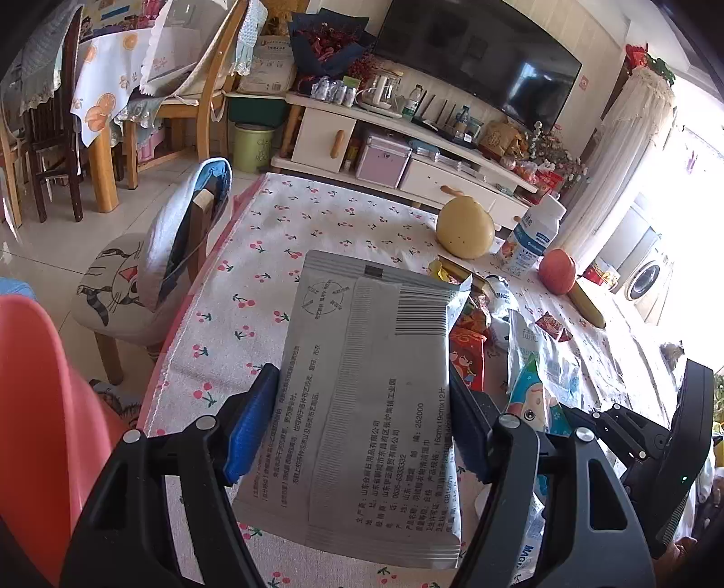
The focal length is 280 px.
[request] In this image, which is closer: the spot at column 554, row 440 or the spot at column 324, row 350?
[reply] The spot at column 554, row 440
[request] In this image, which is closer: the spot at column 438, row 68 or the spot at column 393, row 312?
[reply] The spot at column 393, row 312
[request] In this image, which is closer: the spot at column 302, row 332 or the spot at column 585, row 302?
[reply] The spot at column 302, row 332
[request] Report the depth value at the spot at column 505, row 233. I need it in cm.
[reply] 156.3 cm
[request] How long would a straight line from the spot at column 585, row 302 to the spot at column 324, row 350 be? I need it in cm.
[reply] 51.0 cm
